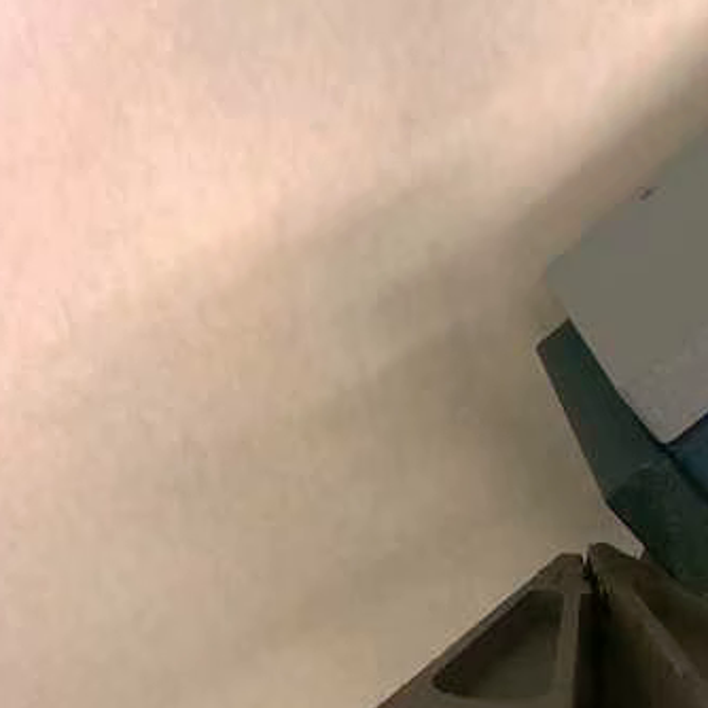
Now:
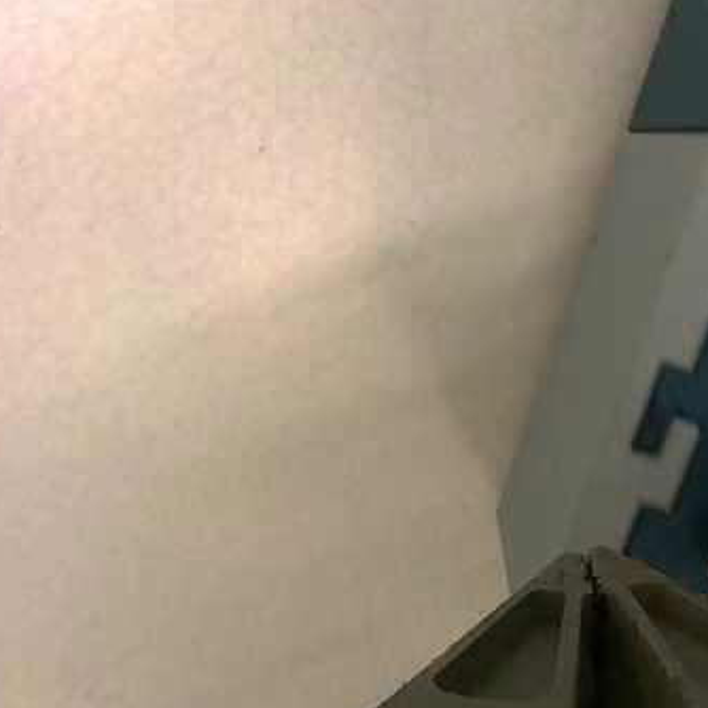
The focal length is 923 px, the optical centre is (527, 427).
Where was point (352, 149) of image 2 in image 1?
[241, 425]
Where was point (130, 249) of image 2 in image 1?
[14, 560]
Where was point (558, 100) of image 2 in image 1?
[463, 343]
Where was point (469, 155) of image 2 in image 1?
[372, 413]
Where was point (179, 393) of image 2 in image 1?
[96, 690]
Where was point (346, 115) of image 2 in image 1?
[227, 392]
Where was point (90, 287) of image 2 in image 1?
out of view
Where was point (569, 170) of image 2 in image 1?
[485, 412]
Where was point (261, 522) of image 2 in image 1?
out of view
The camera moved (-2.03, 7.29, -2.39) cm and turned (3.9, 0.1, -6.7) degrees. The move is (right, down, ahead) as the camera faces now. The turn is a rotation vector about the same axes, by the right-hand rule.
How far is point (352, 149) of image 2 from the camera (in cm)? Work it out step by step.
Match in image 1: (241, 425)
Lens distortion: small
With the camera's turn undone = (241, 425) rotated by (-3.9, -0.1, 6.7) degrees = (237, 454)
Disparity in y = 454 - 149 = 305 px
Pixels from centre = 454 - 427 = 27 px
Depth = (focal length * move down - pixels from centre * move ahead) / disparity = (923 * 7.29 - 27 * (-2.39)) / 305 = (6728.67 - (-64.53)) / 305 = 6793.2 / 305 = 22.3 cm
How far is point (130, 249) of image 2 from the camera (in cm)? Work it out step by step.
Match in image 1: (14, 560)
Lens distortion: small
With the camera's turn undone = (14, 560) rotated by (-3.9, -0.1, 6.7) degrees = (-9, 563)
Disparity in y = 563 - 249 = 314 px
Pixels from centre = 563 - 427 = 136 px
Depth = (focal length * move down - pixels from centre * move ahead) / disparity = (923 * 7.29 - 136 * (-2.39)) / 314 = (6728.67 - (-325.04)) / 314 = 7053.71 / 314 = 22.5 cm
